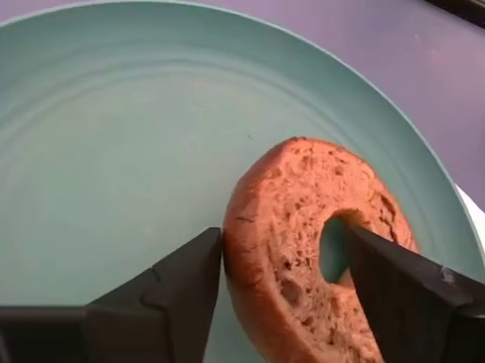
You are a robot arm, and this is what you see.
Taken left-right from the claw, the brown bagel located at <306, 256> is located 0.6 centimeters to the right.
